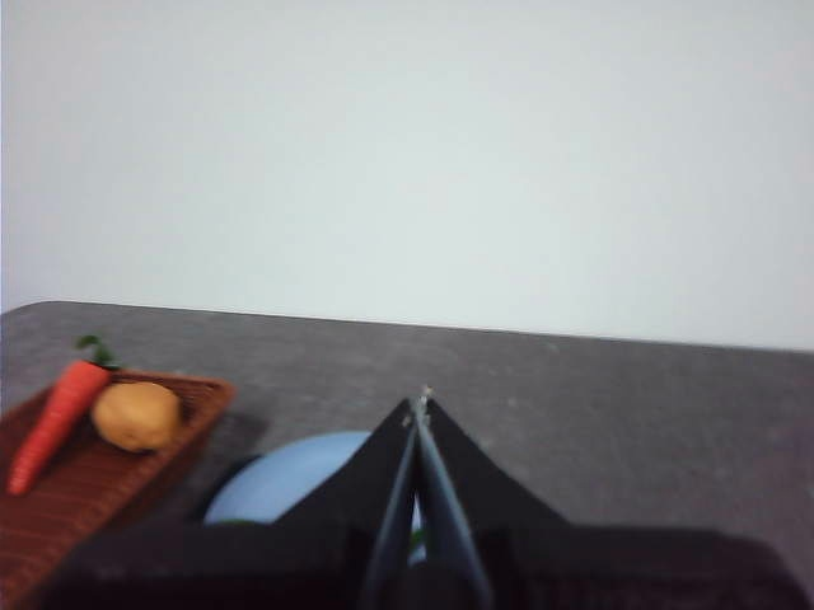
From the lens, the tray is about 0.51 m away.
From the lens, the tan potato is about 0.52 m away.
Width-wise, the tan potato comes in at 0.08 m.
